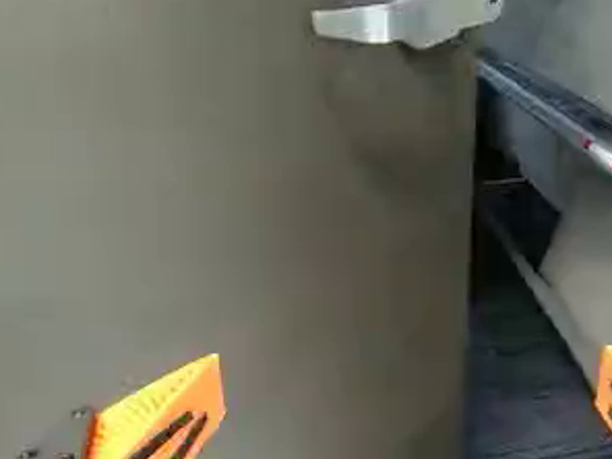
the spot at [594, 207] range from camera: 1223 mm.
the spot at [203, 156] to the spot at [7, 156] depth separation: 58 mm.
nearer item, the spot at [108, 149] vs the spot at [400, 431]: The spot at [108, 149].
depth at the door at [36, 187]: 316 mm.
the spot at [71, 313] observed depth: 351 mm.
the spot at [11, 255] camera distance: 322 mm.
straight-line distance the spot at [7, 156] to the door at [36, 187]: 21 mm.
